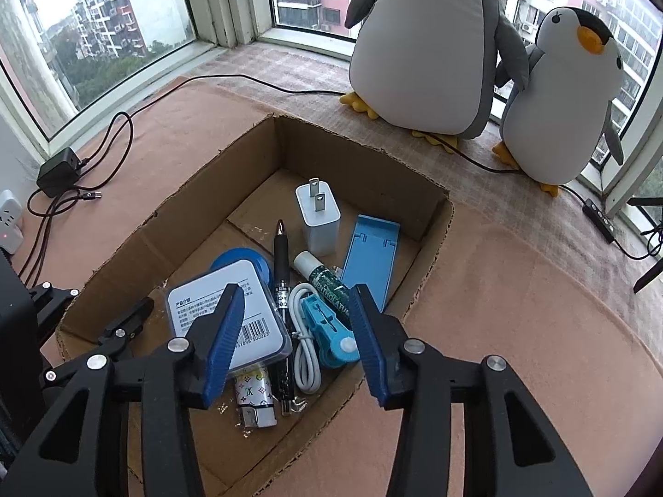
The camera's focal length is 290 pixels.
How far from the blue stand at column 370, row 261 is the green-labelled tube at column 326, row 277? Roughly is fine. about 41 mm
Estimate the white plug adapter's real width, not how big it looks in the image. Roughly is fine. about 25 mm
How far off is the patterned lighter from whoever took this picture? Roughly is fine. about 155 mm
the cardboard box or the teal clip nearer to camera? the teal clip
